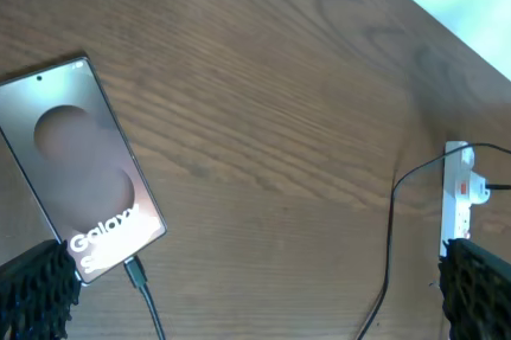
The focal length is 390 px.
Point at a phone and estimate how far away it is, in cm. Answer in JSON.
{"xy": [51, 110], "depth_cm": 28.5}
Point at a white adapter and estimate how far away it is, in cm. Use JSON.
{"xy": [464, 185], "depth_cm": 62.3}
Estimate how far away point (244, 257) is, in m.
0.398
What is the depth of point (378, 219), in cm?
54.5
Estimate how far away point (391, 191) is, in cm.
57.0
